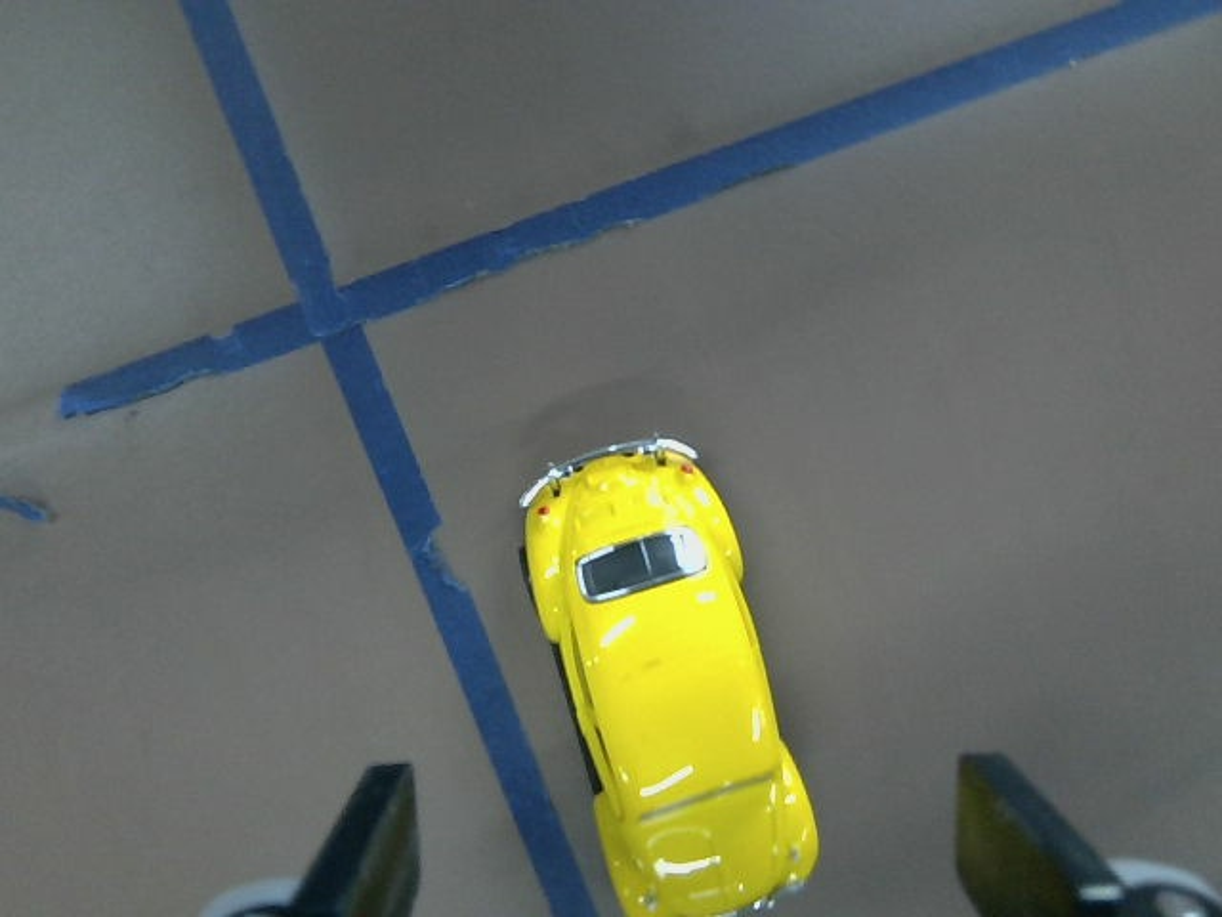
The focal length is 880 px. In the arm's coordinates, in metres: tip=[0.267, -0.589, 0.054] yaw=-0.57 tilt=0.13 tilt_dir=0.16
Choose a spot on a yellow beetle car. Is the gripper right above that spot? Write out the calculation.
Yellow beetle car: pixel (631, 553)
Going straight down, the gripper lands at: (663, 742)
Gap right in the image ≈ -0.006 m
Gap up in the image ≈ 0.039 m
Image right, in the arm's axes = (cos(yaw), sin(yaw)) = (cos(-0.57), sin(-0.57)) = (0.842, -0.540)
Image up, in the arm's axes = (-sin(yaw), cos(yaw)) = (0.540, 0.842)
Move = gap right · image right + gap up · image up = -0.006 · (0.842, -0.540) + 0.039 · (0.540, 0.842) = (0.016, 0.036) m
Goal = tip + move = (0.267, -0.589) + (0.016, 0.036) = (0.283, -0.553) m
Length of the move = √(0.016² + 0.036²) = 0.039 m
Lined up (within 0.02 m)? 0.039 ≥ 0.02, so no
